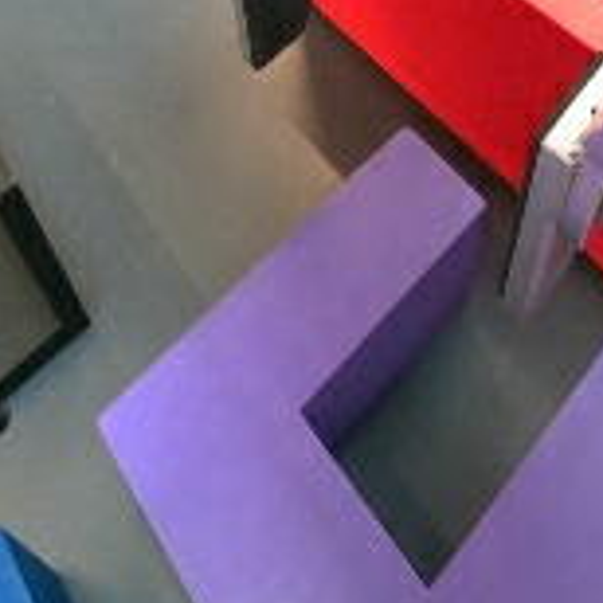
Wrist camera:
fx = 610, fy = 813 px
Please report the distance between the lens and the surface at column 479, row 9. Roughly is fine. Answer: The depth is 17 cm.
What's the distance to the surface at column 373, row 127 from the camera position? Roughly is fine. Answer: 21 cm, roughly.
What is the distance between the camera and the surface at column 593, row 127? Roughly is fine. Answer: Depth: 10 cm.
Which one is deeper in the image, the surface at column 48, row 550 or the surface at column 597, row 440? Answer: The surface at column 48, row 550 is farther.
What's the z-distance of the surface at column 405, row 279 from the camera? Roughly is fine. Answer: I'd say 15 cm.
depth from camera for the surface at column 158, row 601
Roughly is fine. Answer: About 15 cm from the camera.
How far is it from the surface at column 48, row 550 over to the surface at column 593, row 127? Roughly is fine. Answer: Somewhere around 15 cm.
